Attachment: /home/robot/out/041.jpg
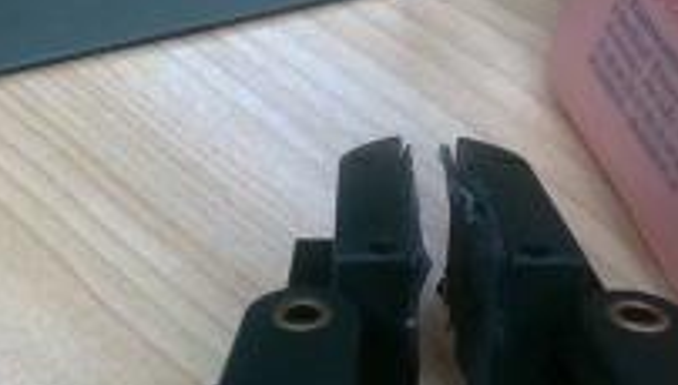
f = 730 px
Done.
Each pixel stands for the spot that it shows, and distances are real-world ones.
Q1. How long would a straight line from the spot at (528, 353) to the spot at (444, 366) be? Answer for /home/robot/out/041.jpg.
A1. 22 mm

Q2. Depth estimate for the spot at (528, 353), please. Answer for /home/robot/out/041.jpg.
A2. 76 mm

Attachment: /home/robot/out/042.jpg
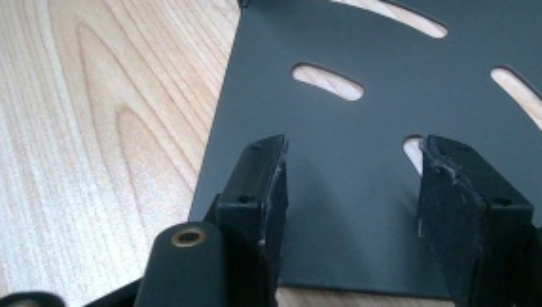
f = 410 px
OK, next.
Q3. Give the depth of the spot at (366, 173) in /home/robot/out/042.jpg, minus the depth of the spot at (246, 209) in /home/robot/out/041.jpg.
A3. -25 mm

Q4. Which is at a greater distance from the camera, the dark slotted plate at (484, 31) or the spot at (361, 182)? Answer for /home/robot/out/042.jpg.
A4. the dark slotted plate at (484, 31)

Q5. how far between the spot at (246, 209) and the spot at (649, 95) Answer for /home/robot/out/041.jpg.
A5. 66 mm

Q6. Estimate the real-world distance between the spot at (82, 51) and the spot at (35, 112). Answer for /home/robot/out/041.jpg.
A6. 14 mm

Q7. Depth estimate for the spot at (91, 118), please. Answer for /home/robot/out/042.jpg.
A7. 143 mm

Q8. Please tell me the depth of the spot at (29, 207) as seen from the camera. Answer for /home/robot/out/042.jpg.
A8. 129 mm

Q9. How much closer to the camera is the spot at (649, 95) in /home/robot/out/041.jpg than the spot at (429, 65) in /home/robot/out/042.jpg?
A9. 29 mm

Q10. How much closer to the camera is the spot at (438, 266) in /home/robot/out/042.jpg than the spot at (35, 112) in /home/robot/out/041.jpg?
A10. 47 mm

